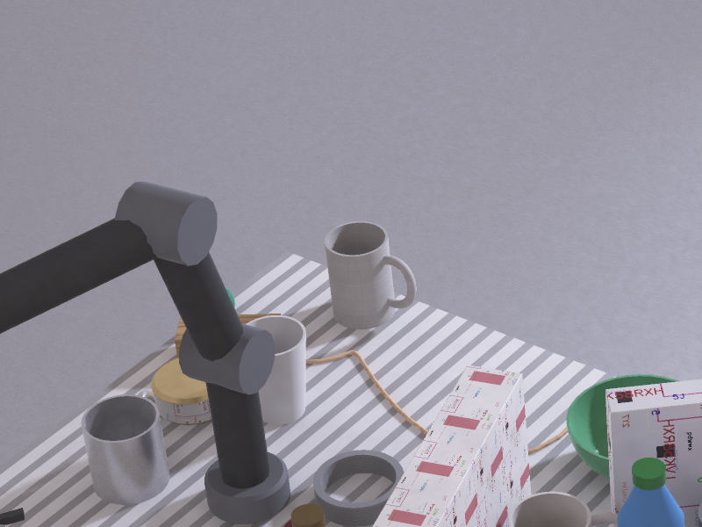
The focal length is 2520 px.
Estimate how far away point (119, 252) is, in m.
2.28
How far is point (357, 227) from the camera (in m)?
2.78
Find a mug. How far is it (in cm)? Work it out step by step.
Pixel: (364, 275)
Endpoints: (364, 221), (378, 326)
Span in the image = √((378 − 364)² + (326 − 221)²) = 106 px
Real span ≈ 11.6 cm
Depth = focal length × real span / span in the image = 2520 × 11.6 / 106 = 275.8 cm
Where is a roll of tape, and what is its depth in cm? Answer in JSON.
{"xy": [350, 467], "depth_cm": 256.4}
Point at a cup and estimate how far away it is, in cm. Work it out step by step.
Pixel: (286, 370)
Endpoints: (273, 315), (292, 421)
Span in the image = √((292 − 273)² + (421 − 315)²) = 108 px
Real span ≈ 11.2 cm
Depth = focal length × real span / span in the image = 2520 × 11.2 / 108 = 261.3 cm
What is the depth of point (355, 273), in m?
2.74
